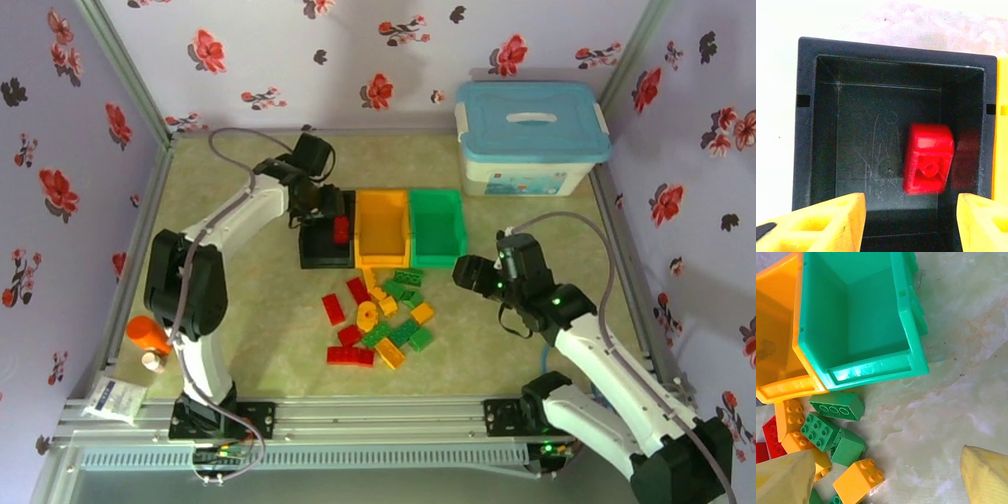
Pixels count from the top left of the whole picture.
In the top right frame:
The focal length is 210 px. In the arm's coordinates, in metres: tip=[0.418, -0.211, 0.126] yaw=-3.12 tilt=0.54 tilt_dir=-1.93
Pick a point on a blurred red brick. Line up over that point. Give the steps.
Blurred red brick: pixel (928, 159)
Spot straight below the gripper: (888, 156)
Error right in the image ≈ 0.026 m
Error up in the image ≈ 0.003 m
Image right, in the arm's axes = (cos(yaw), sin(yaw)) = (cos(-3.12), sin(-3.12)) = (-1.000, -0.022)
Image up, in the arm's axes = (-sin(yaw), cos(yaw)) = (0.022, -1.000)
Move = error right · image right + error up · image up = 0.026 · (-1.000, -0.022) + 0.003 · (0.022, -1.000) = (-0.026, -0.004) m
Goal = tip + move = (0.418, -0.211) + (-0.026, -0.004) = (0.392, -0.215) m
Distance to move = √((-0.026)² + (-0.004)²) = 0.026 m
Lined up to begin with (within 0.02 m)? 0.026 ≥ 0.02, so no
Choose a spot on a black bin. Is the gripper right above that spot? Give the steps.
Black bin: pixel (898, 52)
Spot straight below the gripper: (888, 156)
Error right in the image ≈ -0.002 m
Error up in the image ≈ 0.072 m
Image right, in the arm's axes = (cos(yaw), sin(yaw)) = (cos(-3.12), sin(-3.12)) = (-1.000, -0.022)
Image up, in the arm's axes = (-sin(yaw), cos(yaw)) = (0.022, -1.000)
Move = error right · image right + error up · image up = -0.002 · (-1.000, -0.022) + 0.072 · (0.022, -1.000) = (0.004, -0.072) m
Goal = tip + move = (0.418, -0.211) + (0.004, -0.072) = (0.422, -0.283) m
Distance to move = √(0.004² + (-0.072)²) = 0.072 m
Lined up (within 0.02 m)? 0.072 ≥ 0.02, so no
